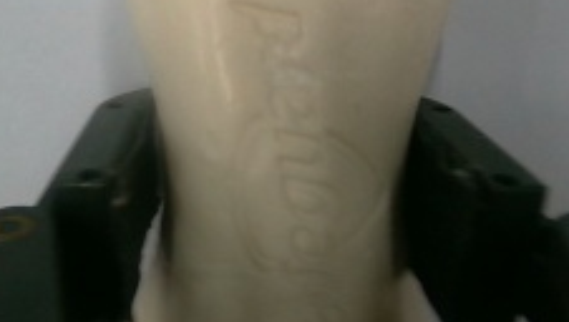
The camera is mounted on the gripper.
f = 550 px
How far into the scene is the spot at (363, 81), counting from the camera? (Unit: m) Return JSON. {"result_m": 0.071}
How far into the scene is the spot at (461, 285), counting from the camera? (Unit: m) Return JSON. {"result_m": 0.074}
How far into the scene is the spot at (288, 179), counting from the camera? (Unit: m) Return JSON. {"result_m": 0.070}
